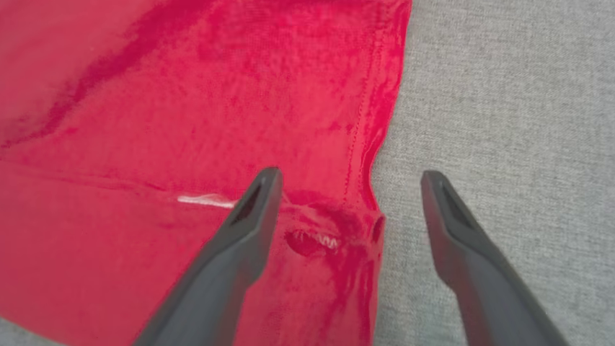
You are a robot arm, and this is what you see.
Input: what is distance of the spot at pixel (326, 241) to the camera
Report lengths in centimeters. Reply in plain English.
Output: The distance from the camera to the spot at pixel (326, 241) is 13.6 cm.
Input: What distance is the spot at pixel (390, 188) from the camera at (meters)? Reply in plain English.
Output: Relative to the camera, the spot at pixel (390, 188) sits at a depth of 0.143 m.
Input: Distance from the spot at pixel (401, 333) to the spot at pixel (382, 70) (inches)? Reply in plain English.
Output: The straight-line distance between the spot at pixel (382, 70) and the spot at pixel (401, 333) is 4.2 in.
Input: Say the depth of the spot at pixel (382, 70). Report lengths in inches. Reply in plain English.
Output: The depth of the spot at pixel (382, 70) is 6.1 in.
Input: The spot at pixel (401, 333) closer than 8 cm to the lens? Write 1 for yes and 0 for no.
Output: 0
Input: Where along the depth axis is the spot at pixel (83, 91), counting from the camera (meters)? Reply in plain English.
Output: Looking through the camera, the spot at pixel (83, 91) is about 0.184 m away.
